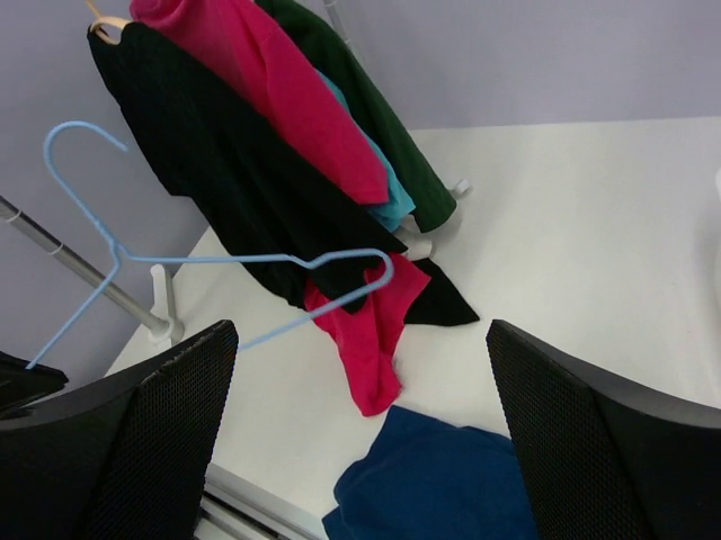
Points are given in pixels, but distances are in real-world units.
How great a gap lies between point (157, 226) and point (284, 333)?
408mm

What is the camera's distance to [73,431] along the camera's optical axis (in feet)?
0.222

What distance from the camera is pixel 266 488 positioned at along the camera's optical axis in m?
0.566

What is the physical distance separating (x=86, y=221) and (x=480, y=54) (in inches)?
29.15

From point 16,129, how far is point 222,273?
0.390m

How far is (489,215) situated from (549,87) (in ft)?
0.770

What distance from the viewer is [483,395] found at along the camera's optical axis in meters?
0.532

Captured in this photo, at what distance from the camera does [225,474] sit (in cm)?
60.0

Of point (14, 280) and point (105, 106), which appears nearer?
point (14, 280)

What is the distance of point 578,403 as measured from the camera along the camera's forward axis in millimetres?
86

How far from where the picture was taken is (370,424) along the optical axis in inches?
22.22

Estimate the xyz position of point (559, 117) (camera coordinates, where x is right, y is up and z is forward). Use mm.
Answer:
(330, 268, 744)

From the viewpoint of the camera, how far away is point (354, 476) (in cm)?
51.3

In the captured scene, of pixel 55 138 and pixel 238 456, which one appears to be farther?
pixel 55 138

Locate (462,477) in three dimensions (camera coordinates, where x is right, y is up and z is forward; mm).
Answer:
(99, -206, 445)

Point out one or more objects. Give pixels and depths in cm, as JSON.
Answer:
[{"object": "green shirt", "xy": [372, 113], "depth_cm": 51.6}]

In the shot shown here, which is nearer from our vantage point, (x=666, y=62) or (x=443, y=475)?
(x=443, y=475)

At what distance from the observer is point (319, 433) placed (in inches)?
22.94
